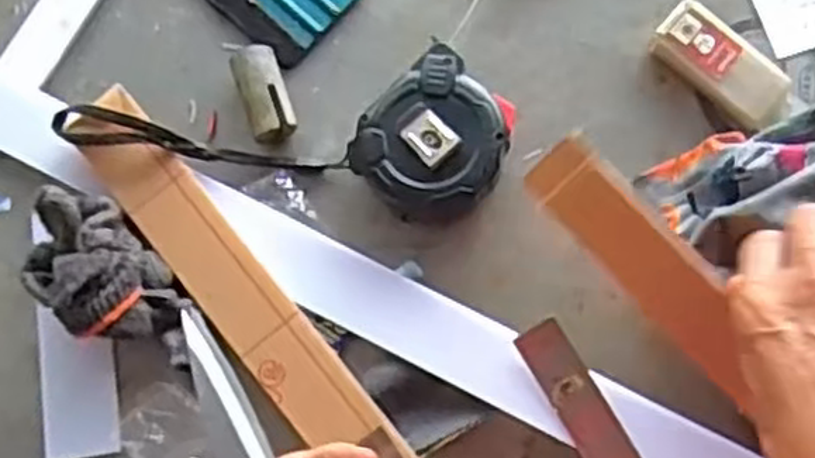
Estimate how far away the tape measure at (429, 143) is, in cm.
53.4
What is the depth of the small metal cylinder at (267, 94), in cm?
54.6
